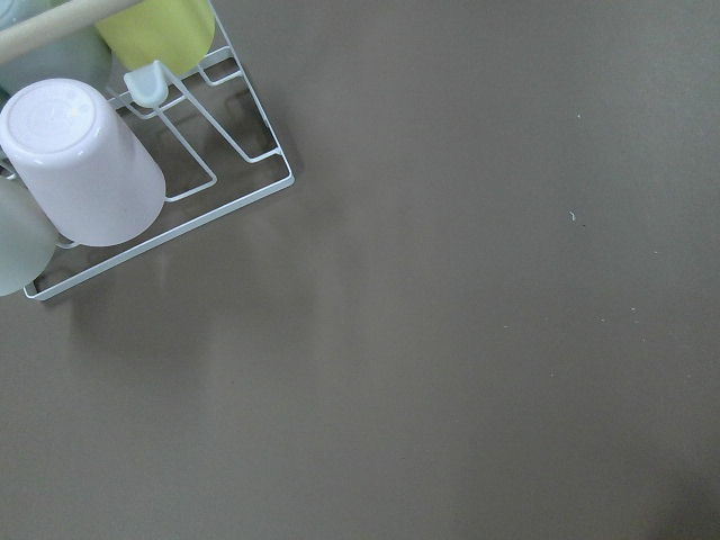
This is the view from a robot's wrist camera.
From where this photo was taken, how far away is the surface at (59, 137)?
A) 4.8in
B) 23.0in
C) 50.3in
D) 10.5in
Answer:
D
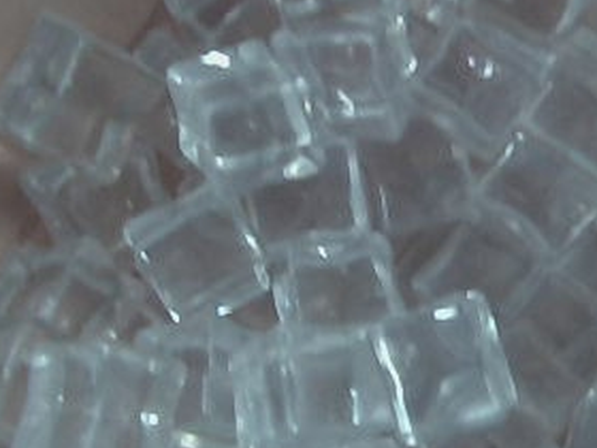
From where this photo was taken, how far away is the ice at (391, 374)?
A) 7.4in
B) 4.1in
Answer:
A
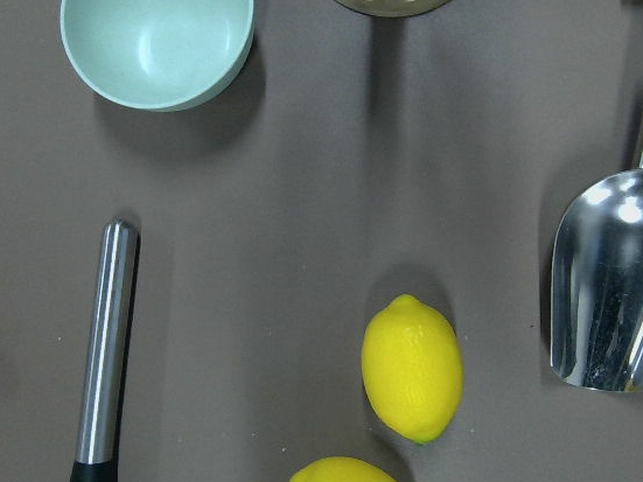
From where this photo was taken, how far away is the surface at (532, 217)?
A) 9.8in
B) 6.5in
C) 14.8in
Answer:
C
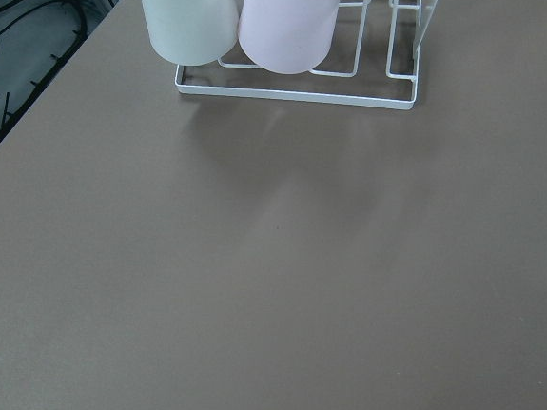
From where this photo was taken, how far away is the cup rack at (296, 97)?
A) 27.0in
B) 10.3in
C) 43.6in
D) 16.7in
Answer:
D
